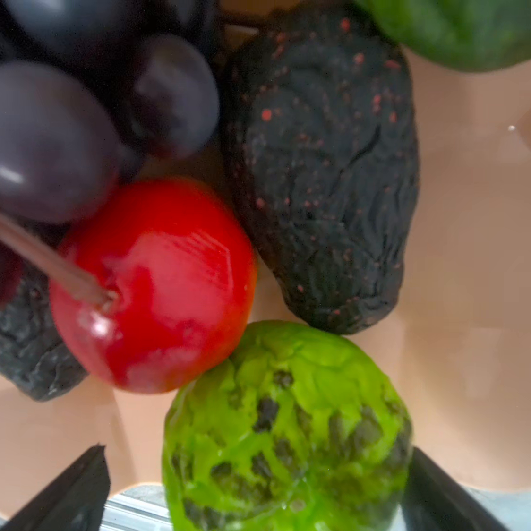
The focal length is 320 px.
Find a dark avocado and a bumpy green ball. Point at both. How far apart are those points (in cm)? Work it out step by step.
Dark avocado: pixel (319, 186), depth ≈ 7.2 cm
Bumpy green ball: pixel (288, 442), depth ≈ 7.1 cm
Offset across the image ≈ 5.4 cm
Depth offset = 7.2 - 7.1 = 0.1 cm
Distance = √(offset across the image² + depth offset²) = √(5.4² + 0.1²) = 5.4 cm
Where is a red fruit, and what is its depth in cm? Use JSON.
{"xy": [153, 286], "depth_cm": 6.1}
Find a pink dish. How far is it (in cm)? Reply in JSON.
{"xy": [509, 235], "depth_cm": 10.2}
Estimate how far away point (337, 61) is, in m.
0.06
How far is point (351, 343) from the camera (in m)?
0.09
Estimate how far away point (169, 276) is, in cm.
6.2
